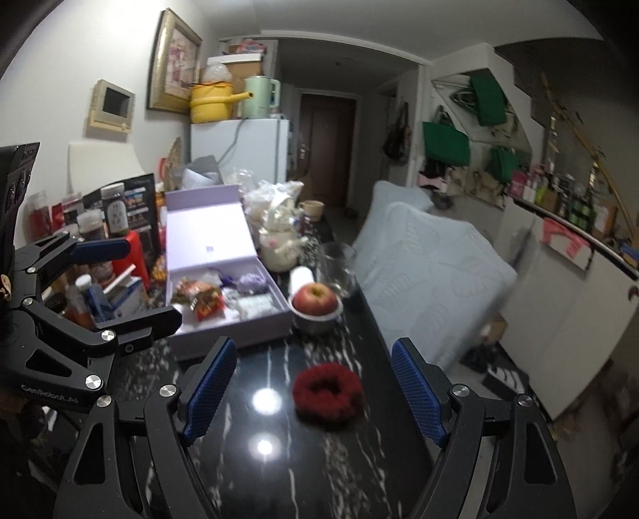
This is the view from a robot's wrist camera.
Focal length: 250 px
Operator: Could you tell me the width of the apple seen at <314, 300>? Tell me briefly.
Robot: 7.7 cm or so.
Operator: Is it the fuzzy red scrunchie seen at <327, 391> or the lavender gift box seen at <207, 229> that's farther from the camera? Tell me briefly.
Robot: The lavender gift box sits farther back.
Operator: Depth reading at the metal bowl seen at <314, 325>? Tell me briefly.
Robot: About 41.8 cm.
